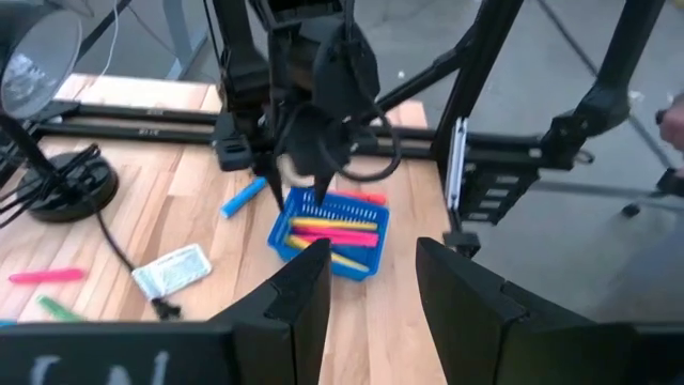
If the goal is alignment with the yellow marker near [295, 242], is the correct sideways move for the gripper right or left?
left
To widen the gripper's gap from the blue tray near [340, 208], is a move to the left or to the right needed?
right
